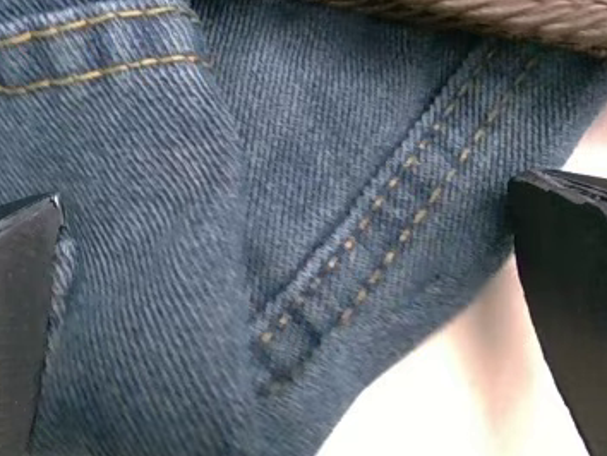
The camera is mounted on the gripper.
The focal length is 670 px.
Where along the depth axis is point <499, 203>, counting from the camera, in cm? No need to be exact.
10 centimeters.
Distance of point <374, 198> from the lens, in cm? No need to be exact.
10 centimeters.
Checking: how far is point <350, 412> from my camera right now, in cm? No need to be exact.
10 centimeters.
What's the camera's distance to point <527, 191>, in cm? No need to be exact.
10 centimeters.
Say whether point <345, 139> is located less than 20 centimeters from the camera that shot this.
Yes.
